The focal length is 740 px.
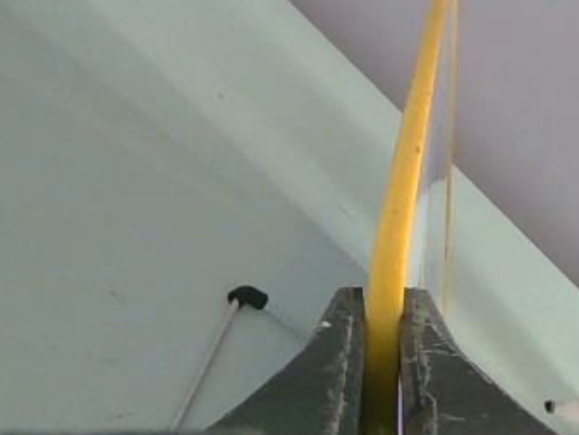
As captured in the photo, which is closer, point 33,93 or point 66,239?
point 66,239

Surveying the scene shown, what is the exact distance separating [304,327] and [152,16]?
28.8 centimetres

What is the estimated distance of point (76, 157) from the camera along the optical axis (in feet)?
1.457

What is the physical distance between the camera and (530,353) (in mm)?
644

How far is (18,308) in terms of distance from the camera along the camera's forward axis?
35.7 cm

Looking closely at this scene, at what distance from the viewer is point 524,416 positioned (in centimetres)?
7.8

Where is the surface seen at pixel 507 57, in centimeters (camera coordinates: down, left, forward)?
(-17.5, -23.9, 78.1)

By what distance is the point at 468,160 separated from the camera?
2.758ft

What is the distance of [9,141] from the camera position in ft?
1.382

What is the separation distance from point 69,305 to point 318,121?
35.1 cm

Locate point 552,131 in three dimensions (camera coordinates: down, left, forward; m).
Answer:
(-0.097, -0.296, 0.798)

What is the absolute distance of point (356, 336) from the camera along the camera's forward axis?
0.376 feet

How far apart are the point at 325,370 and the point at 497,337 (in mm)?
562

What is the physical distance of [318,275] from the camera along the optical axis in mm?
518

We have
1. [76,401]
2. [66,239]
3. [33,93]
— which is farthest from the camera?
[33,93]

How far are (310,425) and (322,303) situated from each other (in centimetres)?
42.1

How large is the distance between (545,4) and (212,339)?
1.769 feet

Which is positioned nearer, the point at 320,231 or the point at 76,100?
the point at 76,100

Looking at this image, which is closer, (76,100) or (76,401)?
(76,401)

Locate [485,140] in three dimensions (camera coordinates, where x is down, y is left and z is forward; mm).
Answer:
(-89, -225, 824)

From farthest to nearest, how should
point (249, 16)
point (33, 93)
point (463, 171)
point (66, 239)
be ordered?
1. point (463, 171)
2. point (249, 16)
3. point (33, 93)
4. point (66, 239)

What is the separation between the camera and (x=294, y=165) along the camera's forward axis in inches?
23.28

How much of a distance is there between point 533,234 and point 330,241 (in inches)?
15.69
